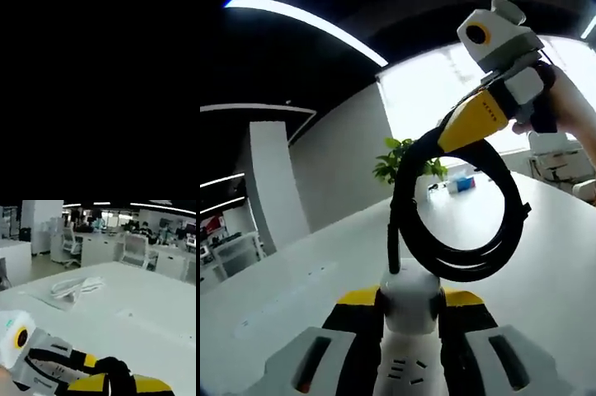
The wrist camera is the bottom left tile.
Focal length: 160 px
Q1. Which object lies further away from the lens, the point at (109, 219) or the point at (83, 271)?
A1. the point at (109, 219)

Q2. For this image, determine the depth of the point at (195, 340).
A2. about 39.8cm

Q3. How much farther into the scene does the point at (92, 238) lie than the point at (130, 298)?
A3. about 226.7cm

